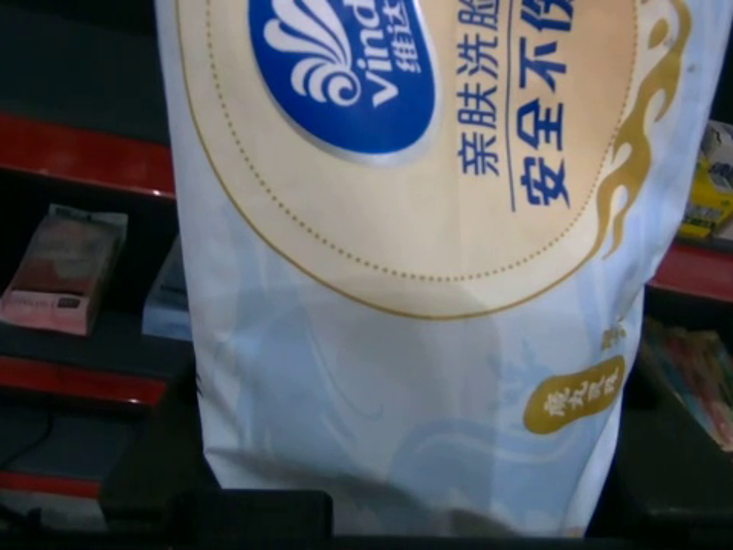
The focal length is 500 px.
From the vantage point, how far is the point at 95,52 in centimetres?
42.0

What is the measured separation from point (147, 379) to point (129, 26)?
474 mm

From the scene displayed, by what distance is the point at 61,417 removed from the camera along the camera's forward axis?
3.257 ft

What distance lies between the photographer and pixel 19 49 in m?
0.40

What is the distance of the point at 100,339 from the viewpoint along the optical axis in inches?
28.65

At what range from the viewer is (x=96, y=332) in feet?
2.40

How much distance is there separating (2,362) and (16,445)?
39.0cm

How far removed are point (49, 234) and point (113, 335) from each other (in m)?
0.18

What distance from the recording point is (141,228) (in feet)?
2.64

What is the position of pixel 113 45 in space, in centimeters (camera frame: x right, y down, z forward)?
(-22.0, -20.0, 43.1)

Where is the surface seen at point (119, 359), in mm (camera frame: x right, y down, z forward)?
(-357, 123, 719)

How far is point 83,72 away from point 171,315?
0.42 m

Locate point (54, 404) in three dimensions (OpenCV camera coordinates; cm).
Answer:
(-62.8, 26.0, 99.4)

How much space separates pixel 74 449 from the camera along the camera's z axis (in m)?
0.97

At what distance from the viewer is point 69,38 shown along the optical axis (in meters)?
0.42

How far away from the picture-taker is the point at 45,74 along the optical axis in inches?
15.37
